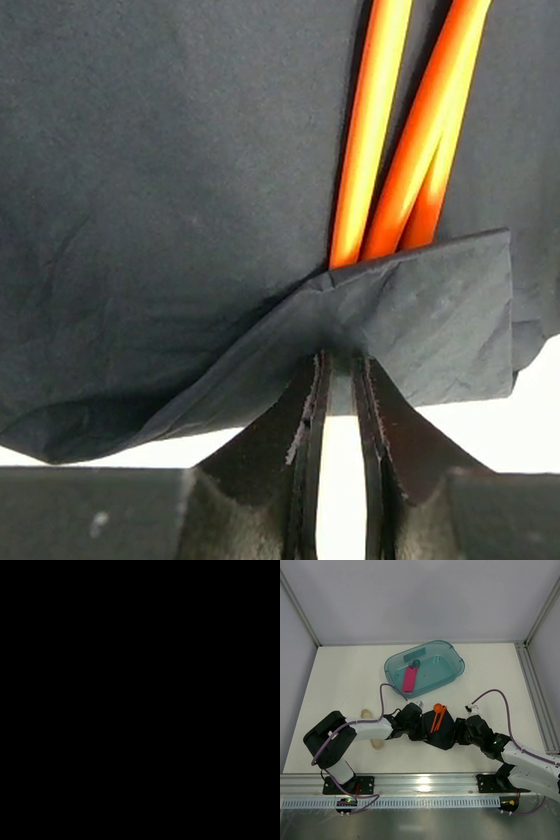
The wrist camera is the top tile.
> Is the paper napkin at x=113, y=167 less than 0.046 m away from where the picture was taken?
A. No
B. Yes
A
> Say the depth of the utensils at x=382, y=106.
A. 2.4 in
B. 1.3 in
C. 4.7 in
C
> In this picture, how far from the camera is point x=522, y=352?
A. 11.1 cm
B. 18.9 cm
B
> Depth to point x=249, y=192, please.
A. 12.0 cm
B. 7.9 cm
A
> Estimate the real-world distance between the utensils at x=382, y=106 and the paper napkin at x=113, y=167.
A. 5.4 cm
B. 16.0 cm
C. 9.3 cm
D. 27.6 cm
A
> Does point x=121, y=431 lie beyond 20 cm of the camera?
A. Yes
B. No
B
